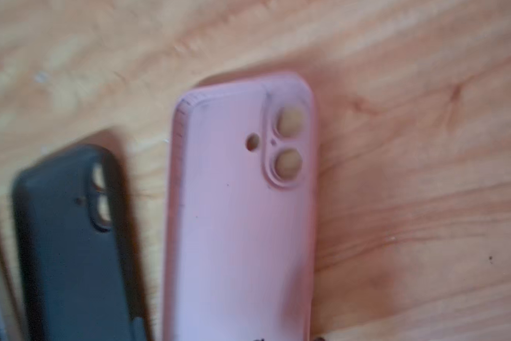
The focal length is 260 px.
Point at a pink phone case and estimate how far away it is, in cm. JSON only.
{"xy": [241, 217], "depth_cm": 12.2}
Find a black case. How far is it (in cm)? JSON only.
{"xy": [89, 340], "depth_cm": 13.8}
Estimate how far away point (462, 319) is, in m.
0.10
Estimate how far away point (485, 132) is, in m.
0.10
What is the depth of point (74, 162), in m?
0.14
